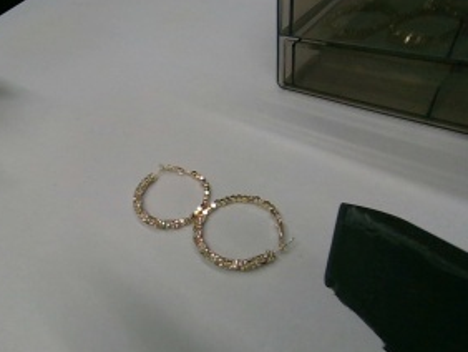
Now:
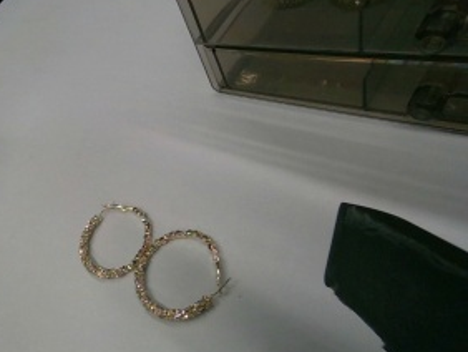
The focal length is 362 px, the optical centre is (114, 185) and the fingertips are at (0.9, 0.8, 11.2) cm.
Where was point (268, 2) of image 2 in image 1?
out of view
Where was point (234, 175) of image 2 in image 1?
[297, 156]
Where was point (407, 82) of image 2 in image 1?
out of view
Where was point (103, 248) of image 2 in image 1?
[158, 202]
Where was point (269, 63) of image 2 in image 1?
[344, 64]
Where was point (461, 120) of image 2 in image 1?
out of view
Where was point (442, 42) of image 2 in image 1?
out of view
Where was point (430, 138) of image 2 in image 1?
out of view
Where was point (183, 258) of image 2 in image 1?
[243, 218]
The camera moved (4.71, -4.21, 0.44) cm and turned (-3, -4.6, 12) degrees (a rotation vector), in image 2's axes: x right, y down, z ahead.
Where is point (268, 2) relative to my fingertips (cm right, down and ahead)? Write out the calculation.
In image 1: out of view, so can't triangulate
Estimated depth ~ 14.3 cm
Right of the camera = (x - centre x) * depth / focal length = (268 - 114) * 14.3 / 362 = 6.1 cm
Down from the camera = (y - centre y) * depth / focal length = (2 - 185) * 14.3 / 362 = -7.2 cm
From the fingertips = (right, down, depth) - fingertips = (6.1, -7.2, 14.3) - (0.9, 0.8, 11.2) = (5.2, -8.0, 3.1) cm
Between the fingers? no
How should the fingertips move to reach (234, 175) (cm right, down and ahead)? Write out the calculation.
In image 1: (297, 156)
Lens distortion: small
With the camera's turn undone = (297, 156) rotated by (3, 4.6, -12) degrees = (324, 93)
Parallax in x = 324 - 234 = 90 px
Pixels from centre = 324 - 114 = 210 px
Depth = (focal length * move right - pixels from centre * move ahead) / parallax = (362 * 4.71 - 210 * 0.44) / 90 = (1705.02 - 92.4) / 90 = 1612.62 / 90 = 17.9 cm
Right of the camera = (x - centre x) * depth / focal length = (234 - 114) * 17.9 / 362 = 5.9 cm
Down from the camera = (y - centre y) * depth / focal length = (175 - 185) * 17.9 / 362 = -0.5 cm
From the fingertips = (right, down, depth) - fingertips = (5.9, -0.5, 17.9) - (0.9, 0.8, 11.2) = (5.0, -1.3, 6.7) cm
Between the fingers? no
